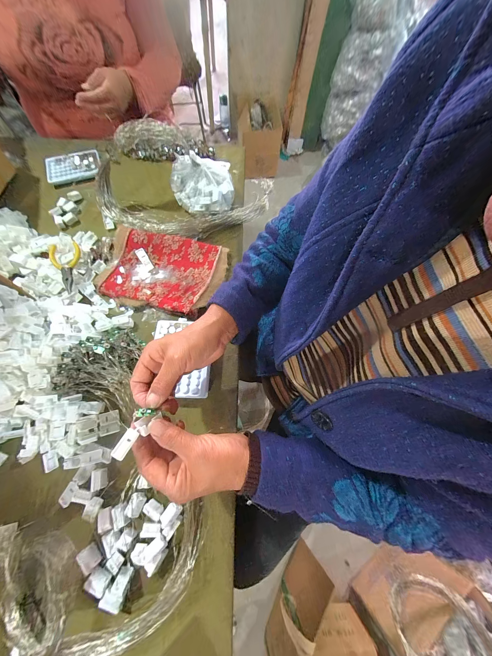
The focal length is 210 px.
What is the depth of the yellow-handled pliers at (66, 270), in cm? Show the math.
Edge pixels: (48, 247), (72, 290)
Actual size across the line of sight ~ 9.8 cm
Size in the image = sqrt((72 - 48)**2 + (290 - 247)**2) = 49 px
Distance from the camera = focal length * actual size / size in the image = 210 * 9.8 / 49 = 42.0 cm
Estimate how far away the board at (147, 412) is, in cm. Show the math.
Edge pixels: (134, 414), (157, 410)
Actual size across the line of sight ~ 2.5 cm
Size in the image = sqrt((157 - 134)**2 + (414 - 410)**2) = 23 px
Distance from the camera = focal length * actual size / size in the image = 210 * 2.5 / 23 = 22.8 cm
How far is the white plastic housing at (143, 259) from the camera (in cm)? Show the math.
Edge pixels: (137, 249), (151, 270)
Actual size across the line of sight ~ 5.2 cm
Size in the image = sqrt((151 - 137)**2 + (270 - 249)**2) = 25 px
Distance from the camera = focal length * actual size / size in the image = 210 * 5.2 / 25 = 43.7 cm
